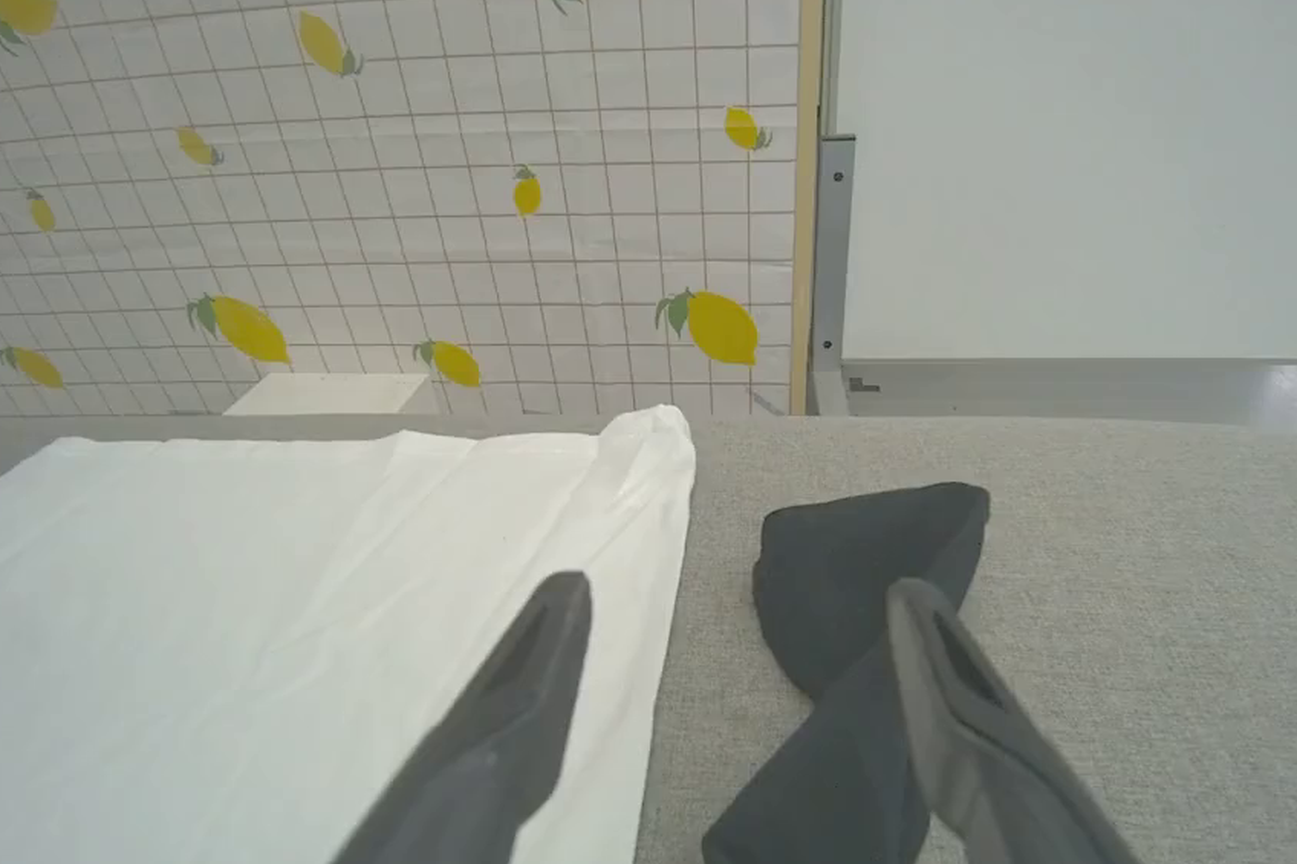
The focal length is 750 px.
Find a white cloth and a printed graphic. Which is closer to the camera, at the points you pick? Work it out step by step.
White cloth: pixel (75, 742), depth ~ 23.2 cm
Printed graphic: pixel (715, 314), depth ~ 81.7 cm
Comparison: 23.2 < 81.7
Closer: white cloth
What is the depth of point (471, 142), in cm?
73.2
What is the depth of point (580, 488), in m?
0.33
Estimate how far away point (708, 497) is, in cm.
33.5
